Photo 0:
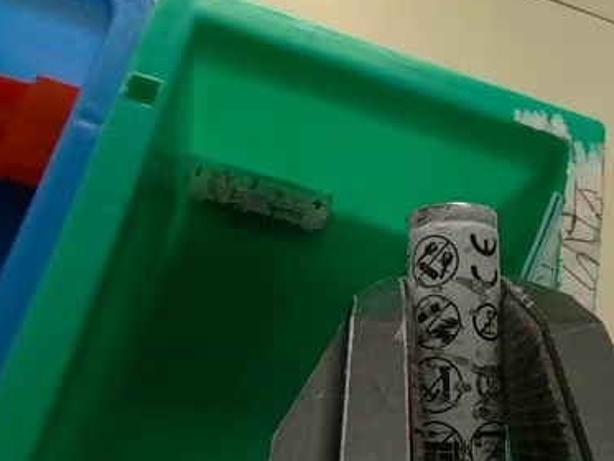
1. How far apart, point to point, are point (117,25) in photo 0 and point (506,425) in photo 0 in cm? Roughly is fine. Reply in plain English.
The 3D distance between point (117,25) in photo 0 and point (506,425) in photo 0 comes to 13 centimetres.
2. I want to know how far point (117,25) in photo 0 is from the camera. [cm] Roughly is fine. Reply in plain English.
The image puts point (117,25) in photo 0 at a depth of 16 centimetres.
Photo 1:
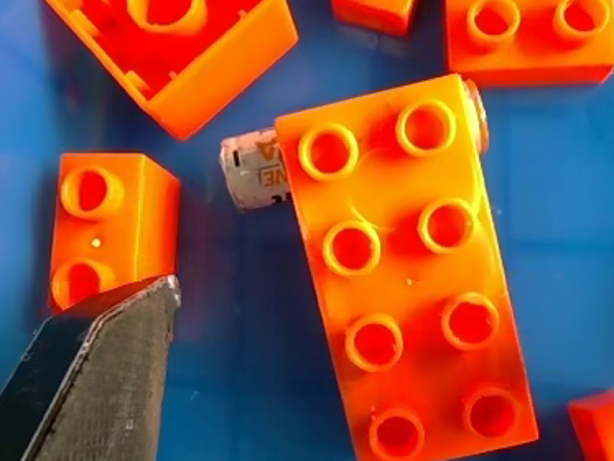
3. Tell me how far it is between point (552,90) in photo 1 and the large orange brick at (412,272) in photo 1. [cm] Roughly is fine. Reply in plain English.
As the crow flies, point (552,90) in photo 1 to the large orange brick at (412,272) in photo 1 is 5 centimetres.
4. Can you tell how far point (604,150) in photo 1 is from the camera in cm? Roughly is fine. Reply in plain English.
The estimated depth of point (604,150) in photo 1 from the camera is 12 centimetres.
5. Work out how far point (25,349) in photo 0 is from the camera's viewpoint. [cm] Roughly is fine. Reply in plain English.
The range from the camera to point (25,349) in photo 0 is 12 centimetres.
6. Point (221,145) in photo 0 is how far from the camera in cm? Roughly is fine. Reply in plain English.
The camera sees point (221,145) in photo 0 at a depth of 20 centimetres.
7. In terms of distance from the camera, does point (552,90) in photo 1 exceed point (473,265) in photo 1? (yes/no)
Yes.
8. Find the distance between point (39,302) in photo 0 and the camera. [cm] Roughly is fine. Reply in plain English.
The camera sees point (39,302) in photo 0 at a depth of 12 centimetres.
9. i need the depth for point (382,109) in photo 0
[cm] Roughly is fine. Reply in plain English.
Seen from the camera, point (382,109) in photo 0 lies at a depth of 17 centimetres.
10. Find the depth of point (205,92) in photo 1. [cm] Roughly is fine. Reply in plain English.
Point (205,92) in photo 1 appears at a camera distance of 12 centimetres.
